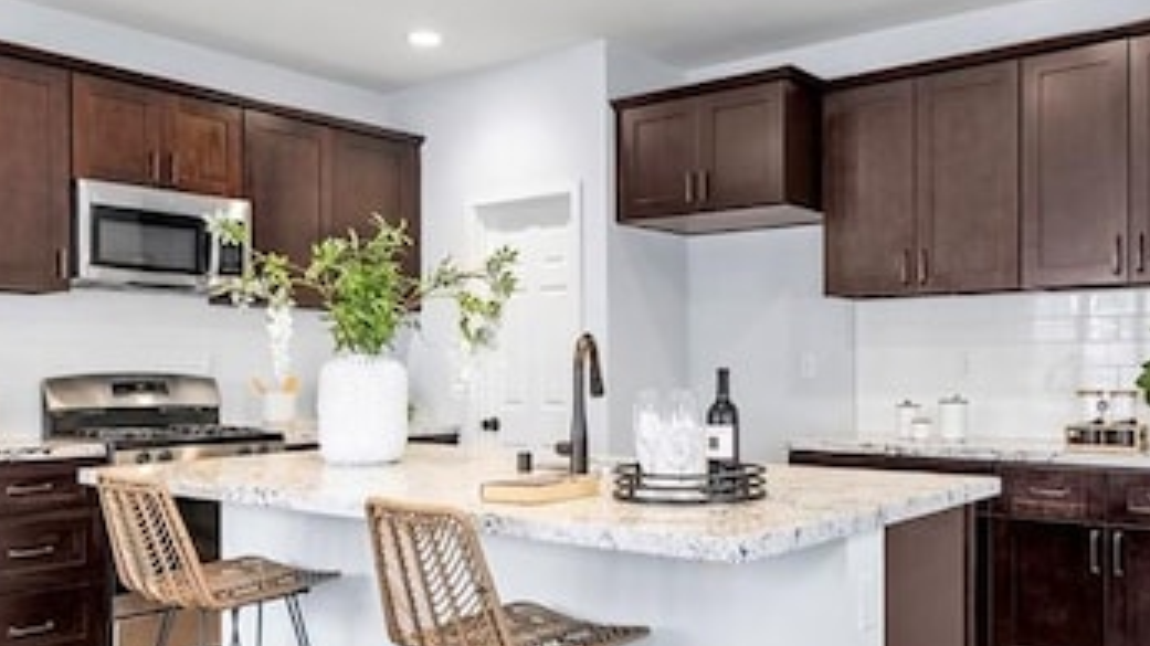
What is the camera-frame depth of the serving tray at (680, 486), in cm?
233.6
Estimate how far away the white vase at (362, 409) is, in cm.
323.4
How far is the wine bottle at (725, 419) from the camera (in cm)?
254.7
